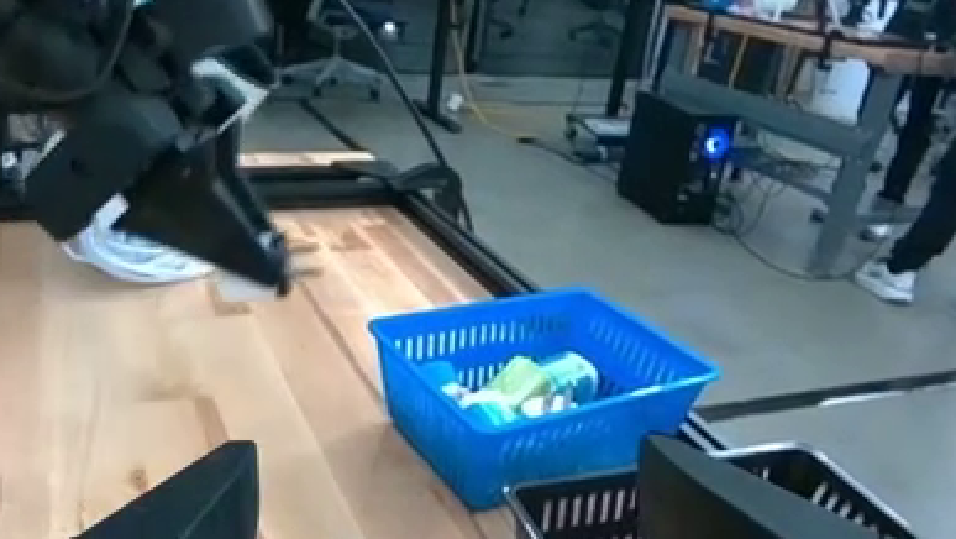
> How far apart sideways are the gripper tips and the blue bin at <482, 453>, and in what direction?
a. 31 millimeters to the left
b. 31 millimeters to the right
b
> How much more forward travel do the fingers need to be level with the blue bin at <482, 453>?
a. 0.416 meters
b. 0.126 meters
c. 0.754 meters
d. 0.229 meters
d
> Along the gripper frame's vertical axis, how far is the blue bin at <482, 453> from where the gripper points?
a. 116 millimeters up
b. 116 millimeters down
b
